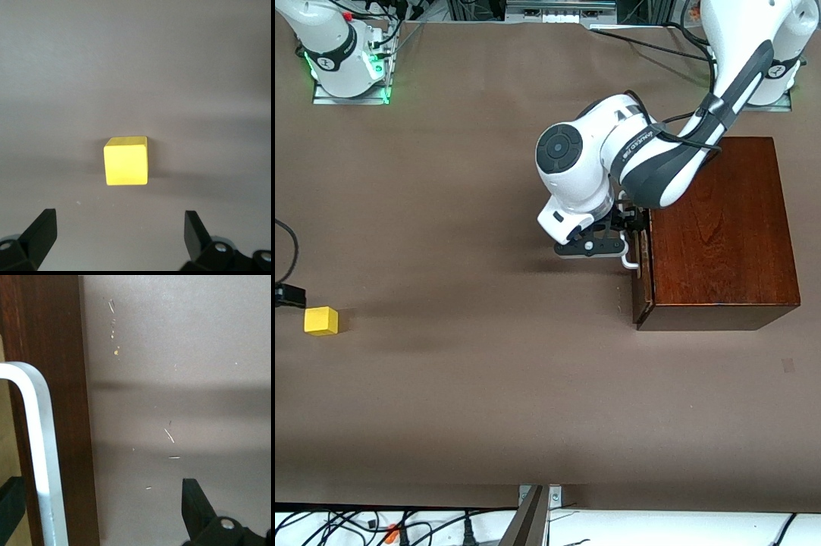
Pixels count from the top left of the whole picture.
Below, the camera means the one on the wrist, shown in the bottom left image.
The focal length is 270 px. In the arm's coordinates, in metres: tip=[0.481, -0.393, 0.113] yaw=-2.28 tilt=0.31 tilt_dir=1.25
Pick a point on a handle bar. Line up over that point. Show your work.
Handle bar: at (39, 441)
Spot straight below the gripper: (144, 419)
Offset right in the picture: about -0.018 m
Offset up in the picture: about 0.041 m (as if seen from straight overhead; perspective puts the point's pixel below the landing spot)
Picture right, in the arm's axes = (cos(yaw), sin(yaw)) = (cos(-2.28), sin(-2.28)) = (-0.651, -0.759)
Picture up, in the arm's axes = (-sin(yaw), cos(yaw)) = (0.759, -0.651)
Move = offset right * picture right + offset up * picture up = -0.018 * (-0.651, -0.759) + 0.041 * (0.759, -0.651) = (0.043, -0.013) m
New position = tip + move = (0.481, -0.393) + (0.043, -0.013) = (0.524, -0.406) m
Distance to move = sqrt(0.043^2 + (-0.013)^2) = 0.045 m
Already lined up (within 0.02 m)? 0.045 >= 0.02, so no
